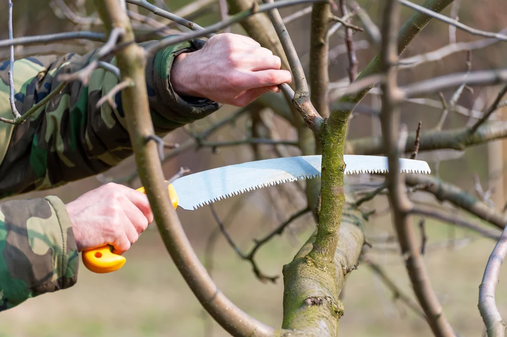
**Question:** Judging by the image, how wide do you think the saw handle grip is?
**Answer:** 2.8cm

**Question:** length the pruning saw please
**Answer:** 49.1cm

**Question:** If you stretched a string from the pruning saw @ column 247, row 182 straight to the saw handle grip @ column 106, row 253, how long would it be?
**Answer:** 21.6cm

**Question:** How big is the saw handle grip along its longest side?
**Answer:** 14.8cm

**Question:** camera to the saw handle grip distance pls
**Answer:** 94.9cm

